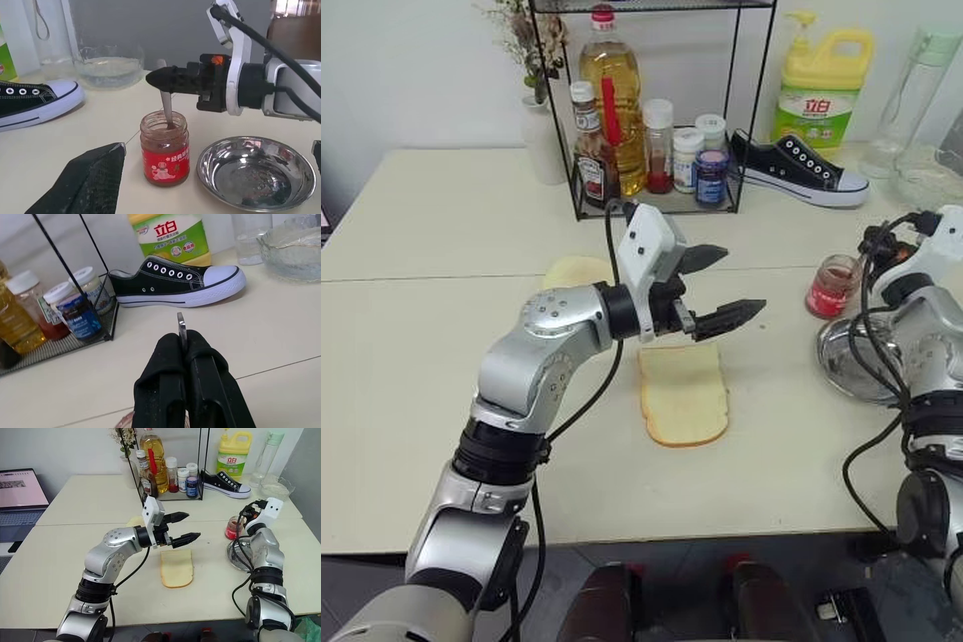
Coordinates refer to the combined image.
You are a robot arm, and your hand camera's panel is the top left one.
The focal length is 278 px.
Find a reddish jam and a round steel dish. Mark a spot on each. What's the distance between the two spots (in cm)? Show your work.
Reddish jam: at (163, 128), depth ≈ 31.2 cm
Round steel dish: at (255, 182), depth ≈ 34.4 cm
Difference across the image ≈ 13.0 cm
Depth difference = 34.4 - 31.2 = 3.2 cm
Straight-line distance = √(difference across the image² + depth difference²) = √(13.0² + 3.2²) = 13.4 cm
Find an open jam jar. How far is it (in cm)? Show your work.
Pixel: (163, 149)
Edges: (163, 112), (166, 186)
Apparent span = √((166 - 163)² + (186 - 112)²) = 74 px
True span ≈ 9.0 cm
Distance = focal length · true span / apparent span = 278 · 9.0 / 74 = 33.8 cm
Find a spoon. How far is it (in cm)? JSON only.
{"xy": [166, 106], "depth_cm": 30.7}
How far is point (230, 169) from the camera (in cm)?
36.3
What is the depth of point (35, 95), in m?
0.47
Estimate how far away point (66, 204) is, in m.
0.06
